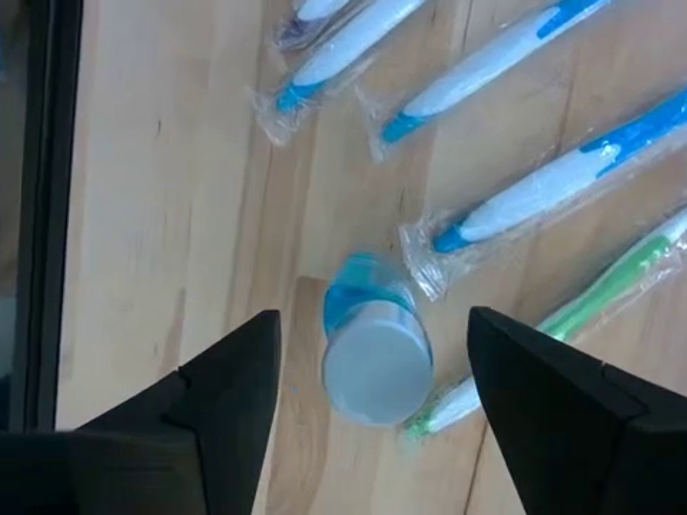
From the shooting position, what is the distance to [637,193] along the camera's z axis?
0.173 metres

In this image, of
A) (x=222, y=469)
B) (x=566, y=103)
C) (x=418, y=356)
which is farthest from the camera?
(x=566, y=103)

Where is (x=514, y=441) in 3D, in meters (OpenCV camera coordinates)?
(0.031, 0.033, 0.085)

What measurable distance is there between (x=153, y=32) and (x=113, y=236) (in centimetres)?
8.7

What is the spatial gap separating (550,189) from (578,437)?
11.9 centimetres

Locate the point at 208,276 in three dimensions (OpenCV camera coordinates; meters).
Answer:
(-0.058, 0.008, 0.199)

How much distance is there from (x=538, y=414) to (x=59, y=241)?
0.198 metres

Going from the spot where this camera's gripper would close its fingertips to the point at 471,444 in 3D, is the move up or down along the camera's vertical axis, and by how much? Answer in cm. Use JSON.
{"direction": "down", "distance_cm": 6.3}

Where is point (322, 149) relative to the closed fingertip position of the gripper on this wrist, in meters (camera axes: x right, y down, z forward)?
(-0.018, -0.060, 0.074)

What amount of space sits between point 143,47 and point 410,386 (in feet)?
0.560

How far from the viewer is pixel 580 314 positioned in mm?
175

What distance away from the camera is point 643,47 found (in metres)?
0.166

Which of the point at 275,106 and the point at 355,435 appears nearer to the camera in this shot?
the point at 275,106

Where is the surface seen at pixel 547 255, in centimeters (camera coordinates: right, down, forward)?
(8.0, -0.1, 18.2)

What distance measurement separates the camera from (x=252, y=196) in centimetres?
19.0

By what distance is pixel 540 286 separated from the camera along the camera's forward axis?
0.609 ft

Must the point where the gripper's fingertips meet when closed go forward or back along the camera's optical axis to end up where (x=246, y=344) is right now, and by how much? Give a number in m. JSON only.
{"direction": "back", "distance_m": 0.023}

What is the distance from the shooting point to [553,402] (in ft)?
0.236

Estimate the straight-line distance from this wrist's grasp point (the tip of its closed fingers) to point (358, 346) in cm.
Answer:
1.4

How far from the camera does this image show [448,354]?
19.2 cm

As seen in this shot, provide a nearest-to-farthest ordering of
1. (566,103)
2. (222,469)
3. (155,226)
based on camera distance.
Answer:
(222,469), (566,103), (155,226)

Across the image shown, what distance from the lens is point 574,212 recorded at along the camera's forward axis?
176mm

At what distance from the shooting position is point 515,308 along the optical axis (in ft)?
0.605

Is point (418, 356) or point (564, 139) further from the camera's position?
point (564, 139)

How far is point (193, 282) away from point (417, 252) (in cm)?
9.5

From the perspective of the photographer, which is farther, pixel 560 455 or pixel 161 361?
pixel 161 361

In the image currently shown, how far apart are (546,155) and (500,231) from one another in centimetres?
3.4
